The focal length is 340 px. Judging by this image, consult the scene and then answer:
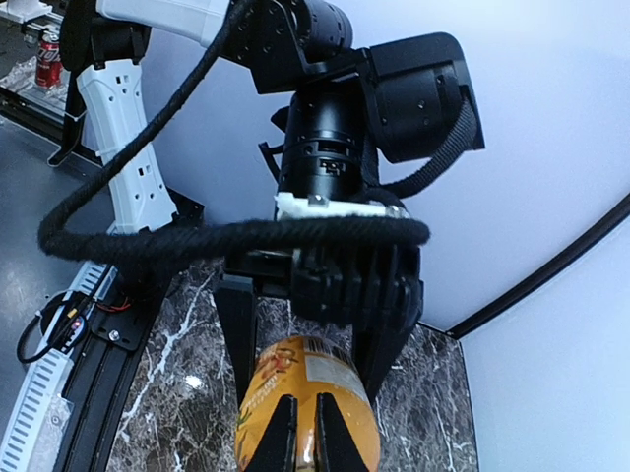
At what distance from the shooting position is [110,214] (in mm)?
493

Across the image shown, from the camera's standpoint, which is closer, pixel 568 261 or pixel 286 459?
pixel 286 459

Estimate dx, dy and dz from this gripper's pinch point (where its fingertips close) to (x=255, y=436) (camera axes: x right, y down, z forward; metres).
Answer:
(-0.019, 0.023, 0.018)

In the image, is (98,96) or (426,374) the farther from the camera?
(426,374)

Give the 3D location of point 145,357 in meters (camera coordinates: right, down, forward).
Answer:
(-0.214, 0.160, 0.394)

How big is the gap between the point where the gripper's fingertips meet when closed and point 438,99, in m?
0.15

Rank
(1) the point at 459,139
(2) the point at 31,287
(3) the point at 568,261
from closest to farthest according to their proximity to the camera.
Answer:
(1) the point at 459,139, (2) the point at 31,287, (3) the point at 568,261

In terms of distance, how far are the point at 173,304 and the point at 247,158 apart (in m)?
0.26

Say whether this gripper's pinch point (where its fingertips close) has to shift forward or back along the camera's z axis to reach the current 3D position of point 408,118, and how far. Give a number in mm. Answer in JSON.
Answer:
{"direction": "forward", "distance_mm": 67}

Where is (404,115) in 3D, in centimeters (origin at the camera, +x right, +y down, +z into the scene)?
(5.0, -6.2, 16.1)

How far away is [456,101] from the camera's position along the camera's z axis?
144mm

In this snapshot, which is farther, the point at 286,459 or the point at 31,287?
the point at 31,287

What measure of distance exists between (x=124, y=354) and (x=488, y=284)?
750mm

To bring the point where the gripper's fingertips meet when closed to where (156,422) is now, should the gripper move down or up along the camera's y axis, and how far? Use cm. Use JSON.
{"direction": "down", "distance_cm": 18.0}

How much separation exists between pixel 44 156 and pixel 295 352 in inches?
23.80

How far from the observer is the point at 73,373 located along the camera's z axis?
0.33m

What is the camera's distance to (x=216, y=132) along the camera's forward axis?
1.675 ft

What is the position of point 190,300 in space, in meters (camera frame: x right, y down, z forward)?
(-0.176, 0.097, 0.488)

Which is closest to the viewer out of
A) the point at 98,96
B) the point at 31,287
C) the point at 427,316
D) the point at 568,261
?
the point at 98,96

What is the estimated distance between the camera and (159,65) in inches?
17.00

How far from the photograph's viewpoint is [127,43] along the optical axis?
27.5 cm

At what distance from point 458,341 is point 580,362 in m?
0.33

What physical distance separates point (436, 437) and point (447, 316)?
33.0cm

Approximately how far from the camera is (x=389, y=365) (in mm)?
161

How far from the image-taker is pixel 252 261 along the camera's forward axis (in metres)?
0.16

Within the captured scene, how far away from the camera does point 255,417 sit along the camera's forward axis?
0.394ft

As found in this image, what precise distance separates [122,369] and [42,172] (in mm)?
369
